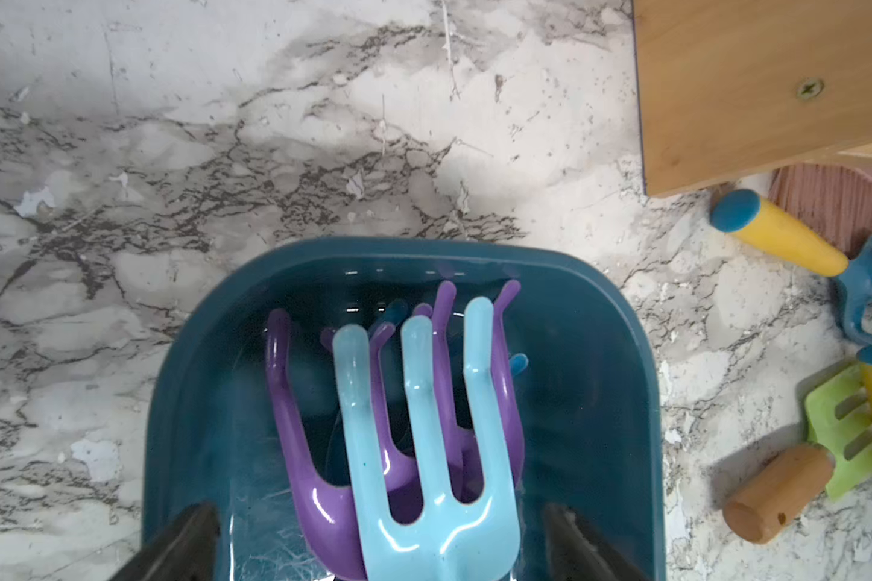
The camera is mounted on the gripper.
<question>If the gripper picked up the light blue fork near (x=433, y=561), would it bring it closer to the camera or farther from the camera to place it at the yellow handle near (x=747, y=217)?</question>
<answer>Farther.</answer>
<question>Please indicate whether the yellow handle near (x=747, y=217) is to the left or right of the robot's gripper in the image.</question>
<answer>Right.</answer>
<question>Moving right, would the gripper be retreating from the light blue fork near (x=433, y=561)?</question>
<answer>No.</answer>
